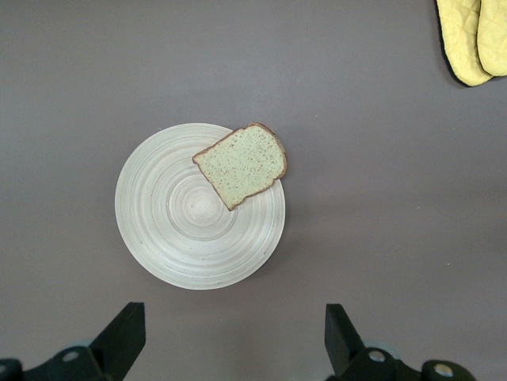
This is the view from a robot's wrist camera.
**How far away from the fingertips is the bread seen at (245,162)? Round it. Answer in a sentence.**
The bread seen at (245,162) lies roughly 36 centimeters from the fingertips.

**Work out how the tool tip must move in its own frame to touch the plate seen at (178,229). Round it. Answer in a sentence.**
In the end effector's own frame, reaching the plate seen at (178,229) takes a move of 14 centimeters left, 4 centimeters down and 41 centimeters forward.

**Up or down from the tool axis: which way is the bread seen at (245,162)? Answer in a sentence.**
In the end effector's frame, pointing straight at the bread seen at (245,162) requires the gripper to move up.

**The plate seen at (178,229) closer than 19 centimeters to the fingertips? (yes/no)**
no

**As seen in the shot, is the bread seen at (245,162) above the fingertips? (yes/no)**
Yes.

